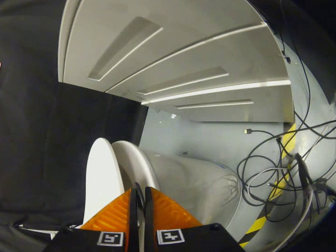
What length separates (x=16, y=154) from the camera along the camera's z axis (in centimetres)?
55.6

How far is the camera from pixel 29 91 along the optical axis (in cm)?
57.5

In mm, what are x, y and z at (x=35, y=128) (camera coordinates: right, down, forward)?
(-780, 9, 643)

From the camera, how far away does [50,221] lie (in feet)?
2.39

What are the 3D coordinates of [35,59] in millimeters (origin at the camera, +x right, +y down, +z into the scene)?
(-758, -480, 549)

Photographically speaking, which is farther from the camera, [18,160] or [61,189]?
[61,189]

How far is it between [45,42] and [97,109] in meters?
0.66

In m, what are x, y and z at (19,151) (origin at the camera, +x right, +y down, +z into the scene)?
(-0.885, 0.174, 0.569)

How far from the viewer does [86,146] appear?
92.9 cm

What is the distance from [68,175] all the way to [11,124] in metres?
0.58

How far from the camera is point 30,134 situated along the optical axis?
62.5 centimetres

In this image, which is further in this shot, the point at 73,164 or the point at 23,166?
the point at 73,164

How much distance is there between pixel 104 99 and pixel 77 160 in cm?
53.0

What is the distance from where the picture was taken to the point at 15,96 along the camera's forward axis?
51.6 cm

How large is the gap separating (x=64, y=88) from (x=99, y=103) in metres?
0.27

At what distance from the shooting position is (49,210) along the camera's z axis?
0.73 m

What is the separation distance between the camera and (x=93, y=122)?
3.071 ft

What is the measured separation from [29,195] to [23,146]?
0.44 metres

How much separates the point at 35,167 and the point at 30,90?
575mm

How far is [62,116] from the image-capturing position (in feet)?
2.52
